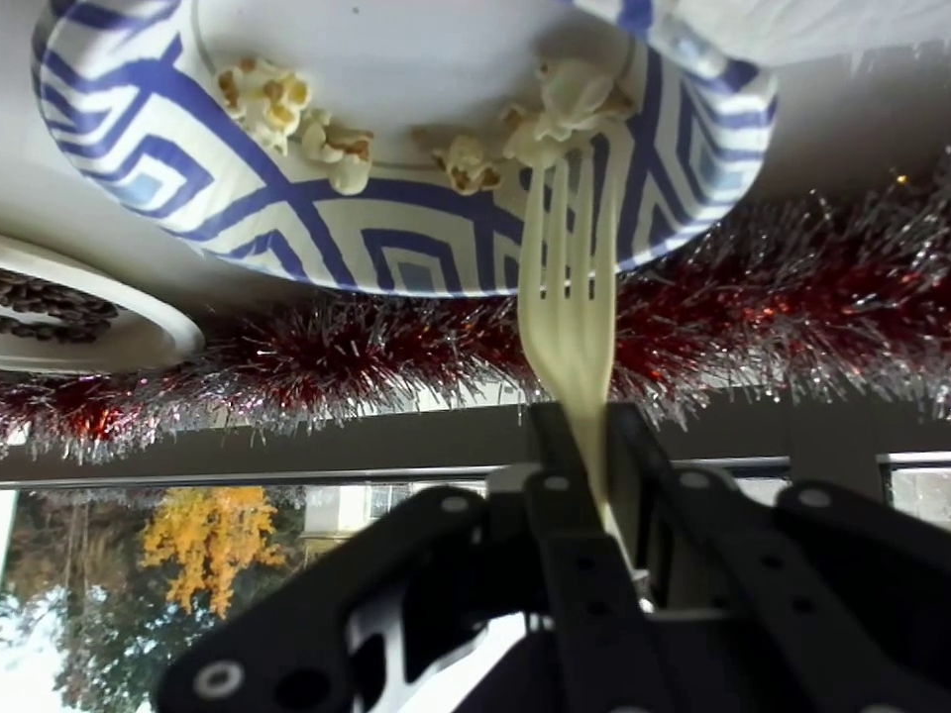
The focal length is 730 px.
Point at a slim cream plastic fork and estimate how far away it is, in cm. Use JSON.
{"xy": [565, 315], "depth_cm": 17.5}
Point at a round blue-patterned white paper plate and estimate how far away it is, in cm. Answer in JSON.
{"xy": [410, 65], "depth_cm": 17.4}
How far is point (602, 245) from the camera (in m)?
0.179
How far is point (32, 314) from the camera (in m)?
0.387
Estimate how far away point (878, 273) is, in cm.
22.5
